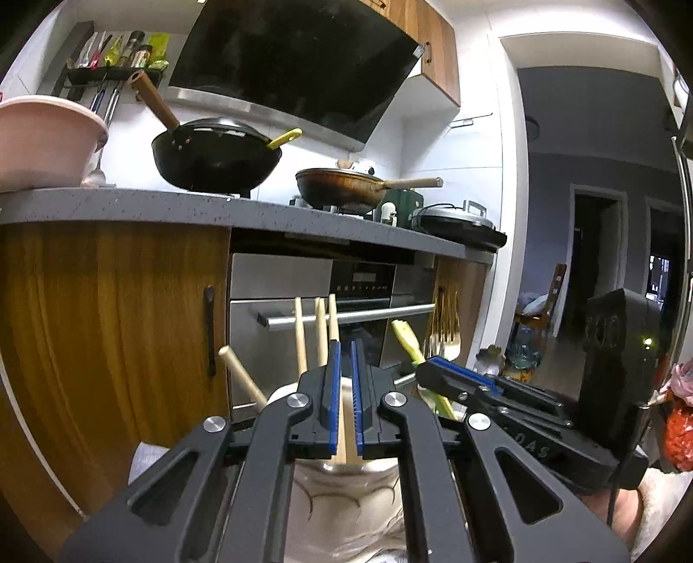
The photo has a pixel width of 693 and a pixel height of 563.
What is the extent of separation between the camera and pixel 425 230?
922 millimetres

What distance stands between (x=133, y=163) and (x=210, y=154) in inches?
18.49

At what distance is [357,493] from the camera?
9.6 centimetres

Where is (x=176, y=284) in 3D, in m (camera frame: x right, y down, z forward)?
(-0.249, 0.002, 0.343)

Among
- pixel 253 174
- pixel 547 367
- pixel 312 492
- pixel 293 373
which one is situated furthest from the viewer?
pixel 547 367

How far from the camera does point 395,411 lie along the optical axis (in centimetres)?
7.4

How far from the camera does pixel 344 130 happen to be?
1030mm

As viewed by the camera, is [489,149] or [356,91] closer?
[356,91]

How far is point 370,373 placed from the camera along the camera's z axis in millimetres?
99

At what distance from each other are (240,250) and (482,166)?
112.4cm

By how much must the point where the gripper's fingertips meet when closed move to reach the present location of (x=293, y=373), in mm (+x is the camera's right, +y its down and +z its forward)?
(-100, 148, 383)

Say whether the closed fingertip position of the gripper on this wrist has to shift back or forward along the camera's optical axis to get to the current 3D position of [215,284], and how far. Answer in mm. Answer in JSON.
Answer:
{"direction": "forward", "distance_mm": 254}

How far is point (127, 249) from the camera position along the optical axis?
284 mm

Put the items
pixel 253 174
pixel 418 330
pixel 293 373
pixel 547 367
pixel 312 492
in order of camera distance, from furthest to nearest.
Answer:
1. pixel 547 367
2. pixel 418 330
3. pixel 253 174
4. pixel 293 373
5. pixel 312 492

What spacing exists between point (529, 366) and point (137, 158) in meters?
2.046

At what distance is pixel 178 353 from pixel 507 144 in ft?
4.418

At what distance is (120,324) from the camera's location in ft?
0.954

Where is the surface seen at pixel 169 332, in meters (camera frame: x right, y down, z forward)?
(-0.269, 0.075, 0.346)

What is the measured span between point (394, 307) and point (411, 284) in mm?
84

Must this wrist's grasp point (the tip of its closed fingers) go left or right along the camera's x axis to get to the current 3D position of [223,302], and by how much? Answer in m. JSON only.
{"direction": "left", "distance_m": 0.190}

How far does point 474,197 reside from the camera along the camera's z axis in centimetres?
107.4

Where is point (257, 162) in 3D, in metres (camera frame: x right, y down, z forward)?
(-0.205, -0.290, 0.569)

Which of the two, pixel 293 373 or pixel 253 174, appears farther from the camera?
pixel 253 174

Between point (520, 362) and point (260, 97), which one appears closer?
point (260, 97)

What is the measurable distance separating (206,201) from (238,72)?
2.371ft

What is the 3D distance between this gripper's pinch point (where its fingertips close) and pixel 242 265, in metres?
0.328

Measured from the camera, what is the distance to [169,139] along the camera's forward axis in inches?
16.48
